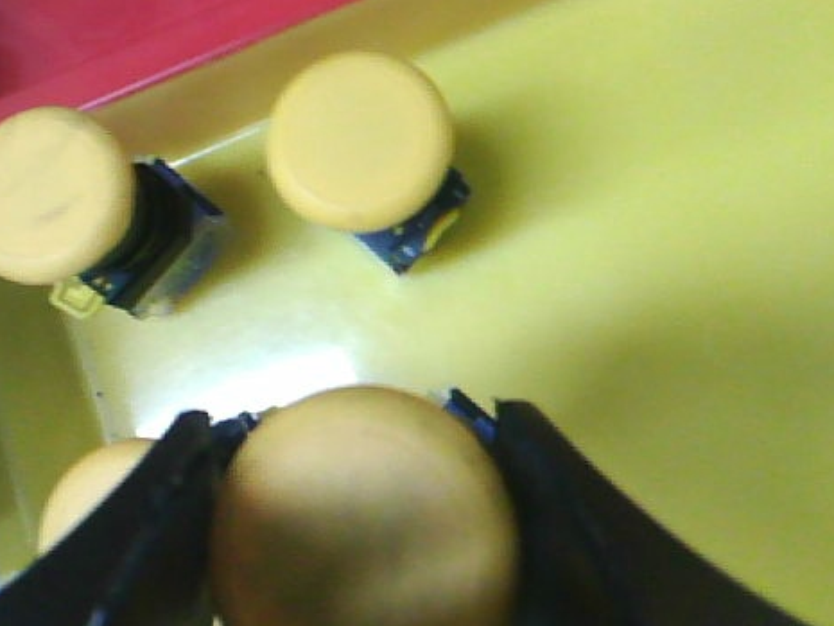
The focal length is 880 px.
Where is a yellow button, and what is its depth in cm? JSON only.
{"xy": [361, 137], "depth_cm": 17.7}
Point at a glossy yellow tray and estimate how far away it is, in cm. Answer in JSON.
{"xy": [680, 70], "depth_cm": 24.9}
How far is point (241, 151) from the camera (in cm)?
26.2
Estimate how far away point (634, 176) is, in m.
0.246
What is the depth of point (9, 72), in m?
0.276
